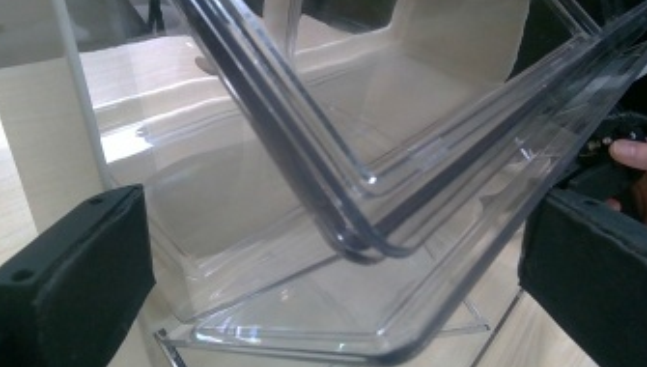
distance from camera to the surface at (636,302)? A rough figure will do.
Approx. 7 cm.
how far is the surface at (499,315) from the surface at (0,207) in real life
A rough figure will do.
Approx. 36 cm.
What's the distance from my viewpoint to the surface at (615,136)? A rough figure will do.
Approx. 34 cm.
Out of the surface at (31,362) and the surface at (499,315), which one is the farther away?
The surface at (499,315).
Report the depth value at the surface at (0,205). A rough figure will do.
Approx. 28 cm.
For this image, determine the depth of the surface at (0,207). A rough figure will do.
Approx. 28 cm.
